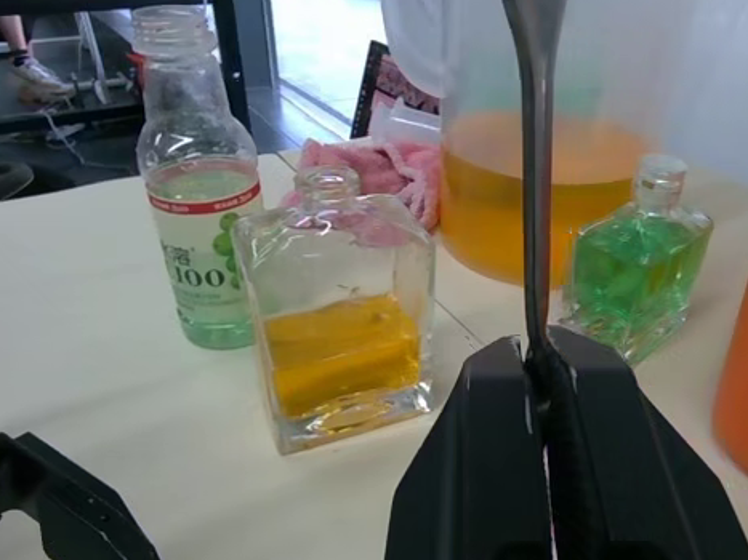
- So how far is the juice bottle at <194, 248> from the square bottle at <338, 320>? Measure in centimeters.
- That's roughly 11.8 centimeters.
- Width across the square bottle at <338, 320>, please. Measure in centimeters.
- About 9.0 centimeters.
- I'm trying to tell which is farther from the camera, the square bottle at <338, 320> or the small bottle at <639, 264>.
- The farther one is the small bottle.
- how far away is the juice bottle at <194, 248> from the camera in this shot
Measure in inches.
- I'd say 14.6 inches.
